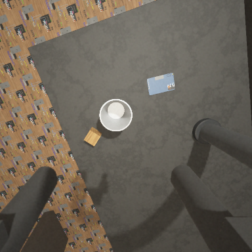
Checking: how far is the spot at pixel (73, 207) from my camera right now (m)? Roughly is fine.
~1.65 metres

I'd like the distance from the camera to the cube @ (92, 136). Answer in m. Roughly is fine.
~0.44 metres

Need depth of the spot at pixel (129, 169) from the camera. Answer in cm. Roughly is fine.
~53 centimetres

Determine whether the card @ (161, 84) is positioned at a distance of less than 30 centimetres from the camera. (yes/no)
no

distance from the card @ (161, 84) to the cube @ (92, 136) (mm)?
~285 millimetres

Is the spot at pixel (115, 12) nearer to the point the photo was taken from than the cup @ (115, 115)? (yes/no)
no

